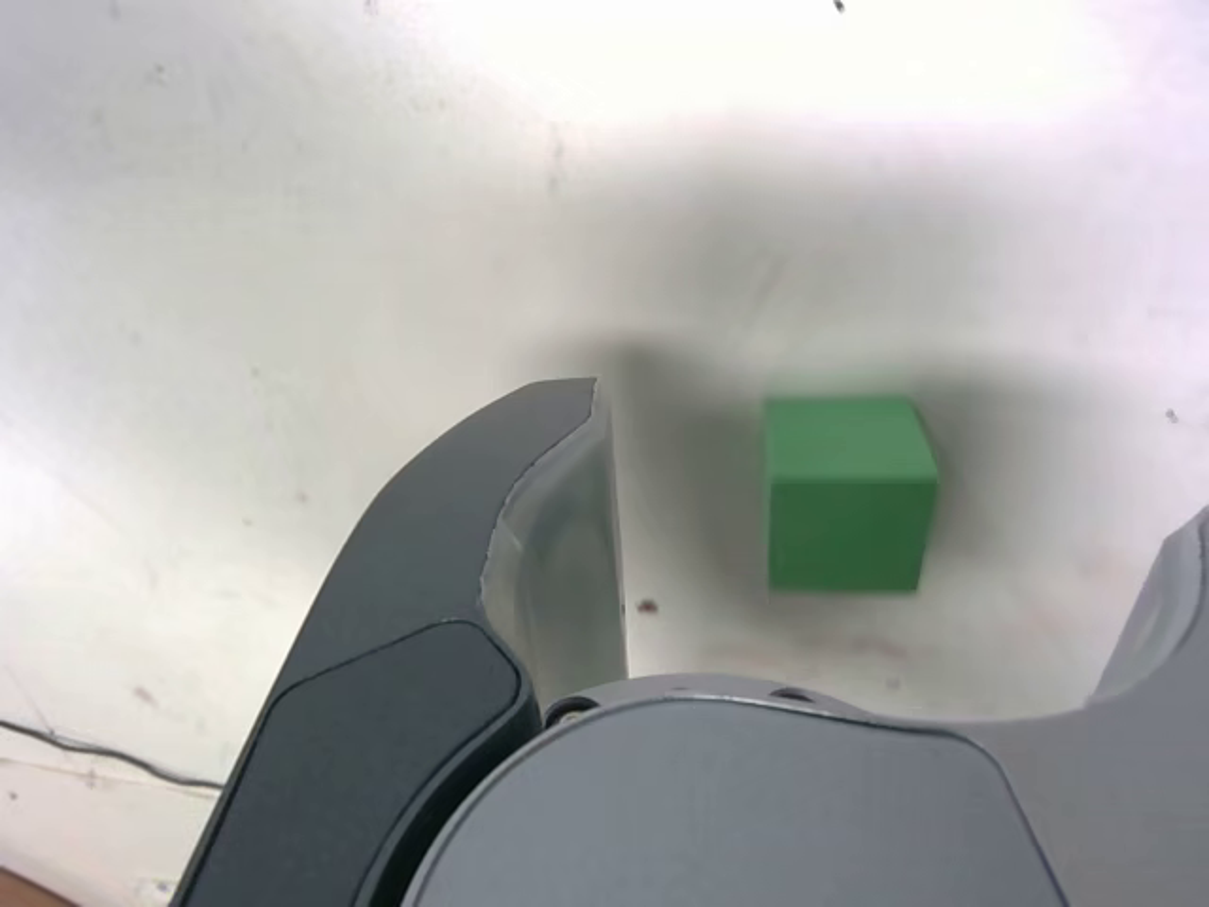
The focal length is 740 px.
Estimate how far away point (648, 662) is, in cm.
28.4
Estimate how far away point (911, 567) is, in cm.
19.3
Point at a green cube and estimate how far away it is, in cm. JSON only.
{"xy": [849, 490], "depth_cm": 18.1}
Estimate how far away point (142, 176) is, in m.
0.199
